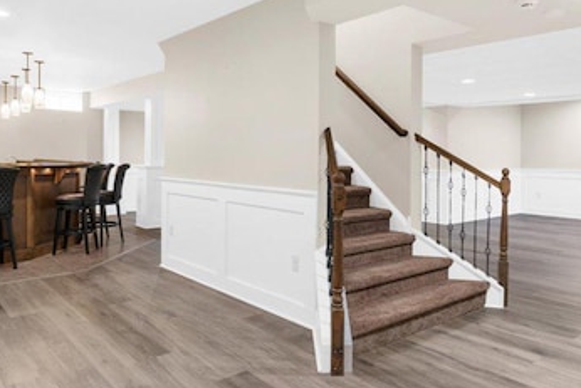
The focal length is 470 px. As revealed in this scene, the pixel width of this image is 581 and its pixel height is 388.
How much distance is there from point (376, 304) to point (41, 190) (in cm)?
479

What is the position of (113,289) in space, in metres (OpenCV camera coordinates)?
(-1.66, 0.89, 4.60)

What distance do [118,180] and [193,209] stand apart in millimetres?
2705

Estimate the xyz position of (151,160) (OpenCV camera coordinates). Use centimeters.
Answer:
(-246, -63, 855)

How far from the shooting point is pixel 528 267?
543cm

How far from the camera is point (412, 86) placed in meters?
4.37

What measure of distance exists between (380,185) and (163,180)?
2.46 metres

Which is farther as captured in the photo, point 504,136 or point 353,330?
point 504,136

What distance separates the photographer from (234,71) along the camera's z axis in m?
4.23

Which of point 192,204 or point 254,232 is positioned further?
point 192,204

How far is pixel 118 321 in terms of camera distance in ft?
12.2

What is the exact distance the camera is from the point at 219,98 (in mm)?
4457

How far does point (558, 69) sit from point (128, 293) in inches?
238

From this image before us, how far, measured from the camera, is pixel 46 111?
9.59 metres

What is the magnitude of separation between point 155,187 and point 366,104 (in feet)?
16.4

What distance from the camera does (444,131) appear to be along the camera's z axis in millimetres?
9576

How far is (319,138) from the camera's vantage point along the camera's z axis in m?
3.43

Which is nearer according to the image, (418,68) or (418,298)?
(418,298)

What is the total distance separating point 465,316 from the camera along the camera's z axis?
3766 millimetres

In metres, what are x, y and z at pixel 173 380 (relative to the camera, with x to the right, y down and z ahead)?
(-0.65, 1.05, 2.77)

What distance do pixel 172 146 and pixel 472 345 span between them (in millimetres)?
3620

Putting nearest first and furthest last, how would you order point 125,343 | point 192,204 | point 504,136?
point 125,343 < point 192,204 < point 504,136

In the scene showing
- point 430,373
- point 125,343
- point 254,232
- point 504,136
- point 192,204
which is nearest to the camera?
point 430,373
